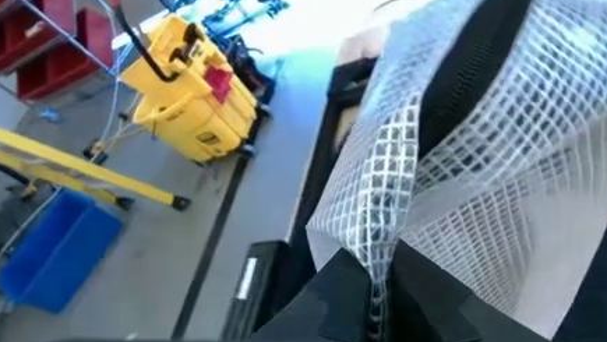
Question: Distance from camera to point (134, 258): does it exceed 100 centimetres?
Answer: yes

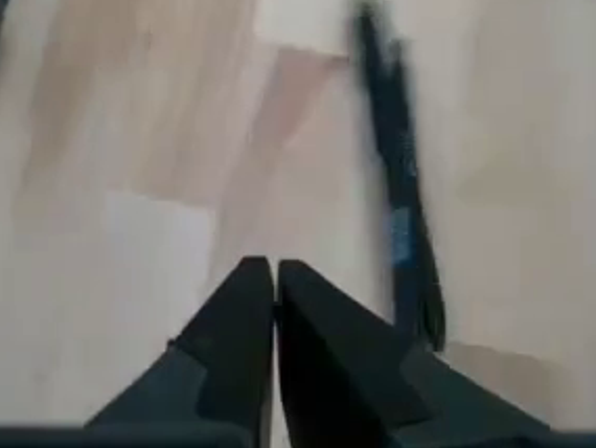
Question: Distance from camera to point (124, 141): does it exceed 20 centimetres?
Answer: yes

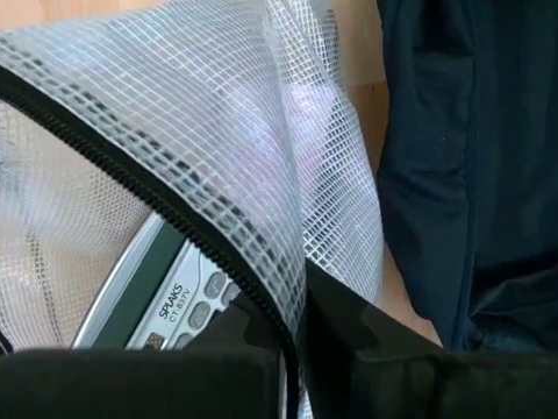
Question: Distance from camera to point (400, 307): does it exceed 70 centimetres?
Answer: no

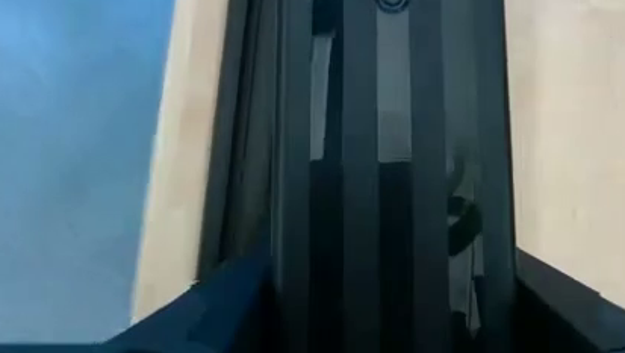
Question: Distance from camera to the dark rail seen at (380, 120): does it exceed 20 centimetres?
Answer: no

